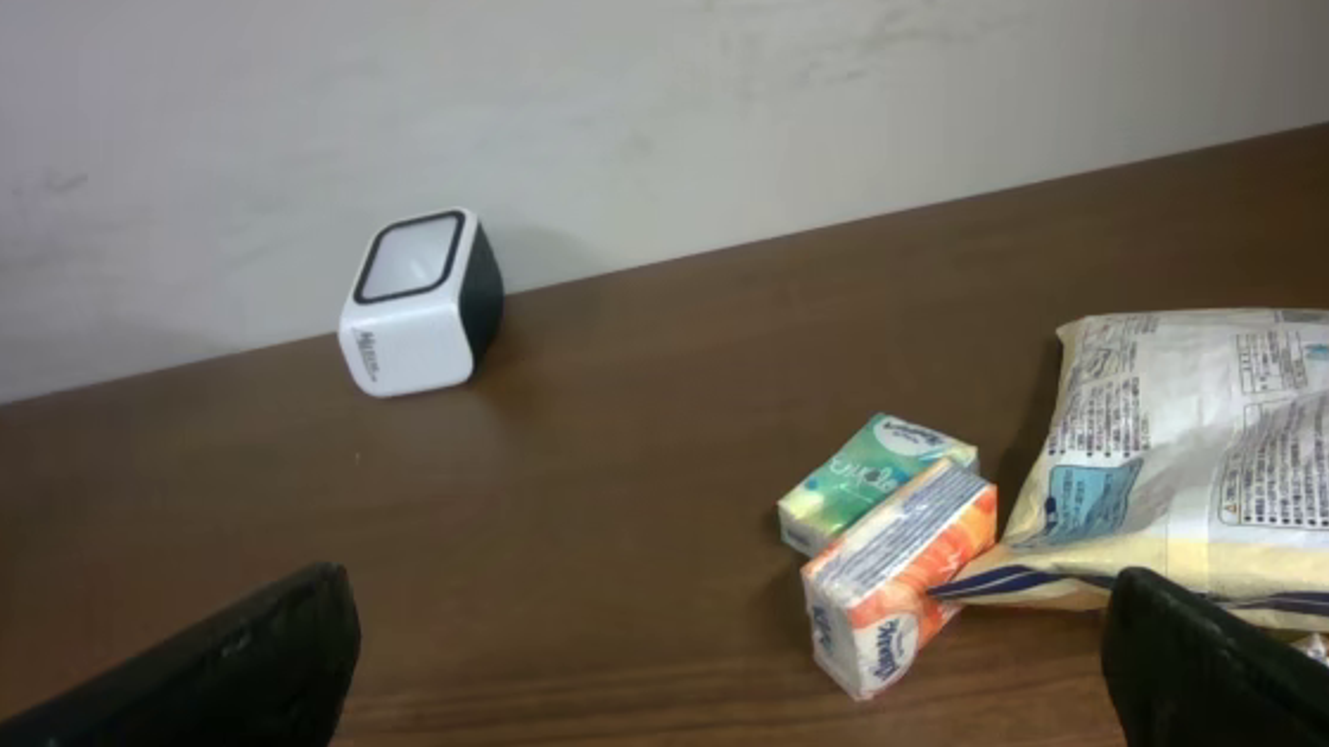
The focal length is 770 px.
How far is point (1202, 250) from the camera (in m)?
0.463
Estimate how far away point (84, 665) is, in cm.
37.2
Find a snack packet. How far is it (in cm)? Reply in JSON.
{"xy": [1221, 477], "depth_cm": 22.5}
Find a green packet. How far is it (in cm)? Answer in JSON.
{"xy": [893, 447], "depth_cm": 33.2}
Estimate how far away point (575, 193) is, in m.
0.611
